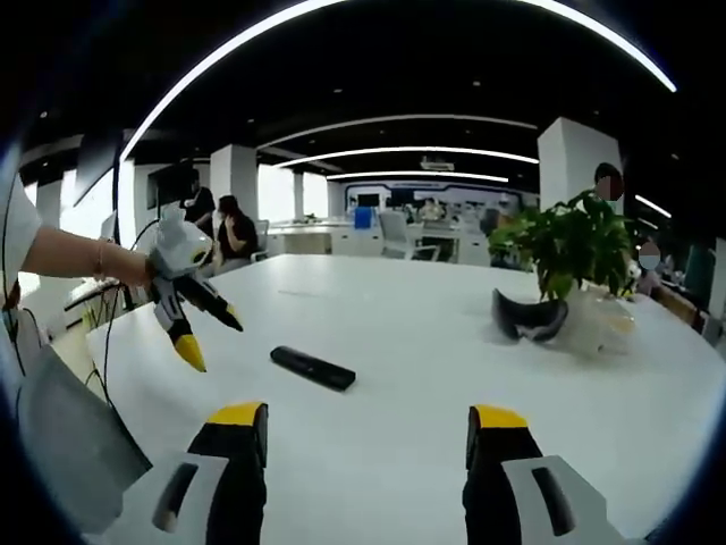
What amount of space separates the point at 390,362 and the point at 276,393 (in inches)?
7.13

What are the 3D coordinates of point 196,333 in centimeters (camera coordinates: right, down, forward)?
(-37.0, 9.4, 43.2)

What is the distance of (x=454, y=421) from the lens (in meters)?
0.24

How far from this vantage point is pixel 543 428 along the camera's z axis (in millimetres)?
198

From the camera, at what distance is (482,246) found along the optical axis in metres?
2.34

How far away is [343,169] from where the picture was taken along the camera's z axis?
4853mm

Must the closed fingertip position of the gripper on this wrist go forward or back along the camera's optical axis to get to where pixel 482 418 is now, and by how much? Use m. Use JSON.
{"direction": "back", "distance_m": 0.042}

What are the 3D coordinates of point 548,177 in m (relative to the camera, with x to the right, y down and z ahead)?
(2.371, -1.454, 2.146)

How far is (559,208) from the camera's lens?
0.38 meters

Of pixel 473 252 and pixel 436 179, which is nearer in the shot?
pixel 473 252

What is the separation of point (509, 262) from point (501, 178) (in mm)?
2859

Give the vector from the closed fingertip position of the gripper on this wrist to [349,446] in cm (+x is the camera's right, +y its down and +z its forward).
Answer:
(-2.6, 11.1, 8.9)

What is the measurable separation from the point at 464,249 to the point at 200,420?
266.0cm

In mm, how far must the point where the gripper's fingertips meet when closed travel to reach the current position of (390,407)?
175

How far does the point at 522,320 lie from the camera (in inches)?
16.34

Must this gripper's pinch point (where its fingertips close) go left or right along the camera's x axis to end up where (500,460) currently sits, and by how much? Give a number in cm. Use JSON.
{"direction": "right", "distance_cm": 3.6}

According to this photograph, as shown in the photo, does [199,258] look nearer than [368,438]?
No

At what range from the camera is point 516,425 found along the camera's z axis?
76 millimetres

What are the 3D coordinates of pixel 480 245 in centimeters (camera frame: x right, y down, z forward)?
(126.1, -48.6, 235.5)

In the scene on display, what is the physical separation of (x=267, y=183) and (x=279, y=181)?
36.7cm

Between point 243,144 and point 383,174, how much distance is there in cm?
297.1

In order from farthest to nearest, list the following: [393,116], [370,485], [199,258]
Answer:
[393,116]
[199,258]
[370,485]

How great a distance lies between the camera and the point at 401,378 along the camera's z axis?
329mm

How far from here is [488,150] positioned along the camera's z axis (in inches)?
134.21

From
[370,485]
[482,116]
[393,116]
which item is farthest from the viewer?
[393,116]

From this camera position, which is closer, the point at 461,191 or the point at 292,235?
the point at 292,235

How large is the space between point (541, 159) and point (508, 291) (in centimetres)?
309.7
